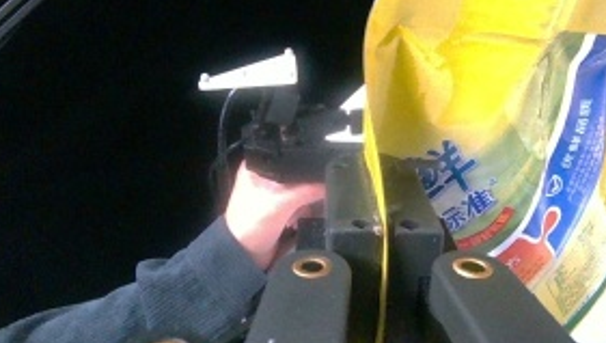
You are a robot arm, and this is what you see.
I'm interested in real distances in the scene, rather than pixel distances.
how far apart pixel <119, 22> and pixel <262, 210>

84.5 cm

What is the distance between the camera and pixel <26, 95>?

105.2 cm

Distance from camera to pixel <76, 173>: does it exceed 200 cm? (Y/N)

N

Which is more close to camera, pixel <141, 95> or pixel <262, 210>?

pixel <262, 210>

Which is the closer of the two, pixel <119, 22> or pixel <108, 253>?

pixel <119, 22>

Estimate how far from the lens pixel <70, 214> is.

119.9 cm

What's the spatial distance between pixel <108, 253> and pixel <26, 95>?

46.0 cm

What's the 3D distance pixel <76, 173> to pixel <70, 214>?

11.5 cm

